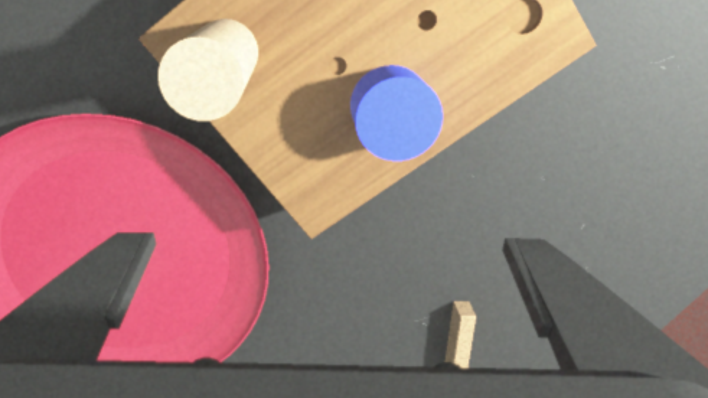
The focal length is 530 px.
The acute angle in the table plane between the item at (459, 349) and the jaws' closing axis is 88°.
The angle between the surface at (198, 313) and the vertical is 89°.
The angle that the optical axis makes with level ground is 65°.
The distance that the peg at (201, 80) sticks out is 0.07m.
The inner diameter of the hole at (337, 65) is 0.01m.
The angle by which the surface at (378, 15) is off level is 0°.
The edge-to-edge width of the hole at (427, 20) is 0.01m.
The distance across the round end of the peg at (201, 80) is 0.03m.
